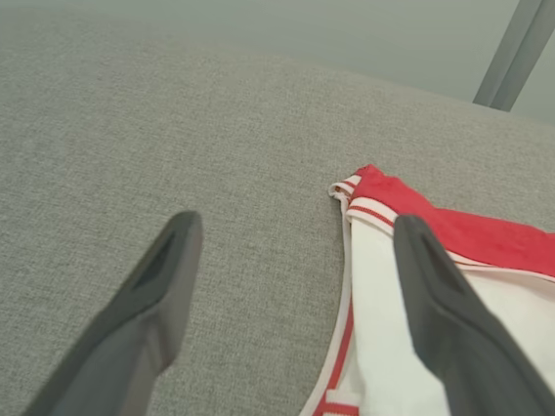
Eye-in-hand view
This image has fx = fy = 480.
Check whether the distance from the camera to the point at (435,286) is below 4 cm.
no
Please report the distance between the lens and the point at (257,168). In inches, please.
Estimated at 11.5 in.
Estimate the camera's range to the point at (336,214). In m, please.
It's about 0.273 m away.
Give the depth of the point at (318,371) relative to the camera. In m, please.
Looks like 0.200 m.
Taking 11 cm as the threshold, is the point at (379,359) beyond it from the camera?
yes
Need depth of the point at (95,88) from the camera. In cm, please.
I'd estimate 33.5 cm.
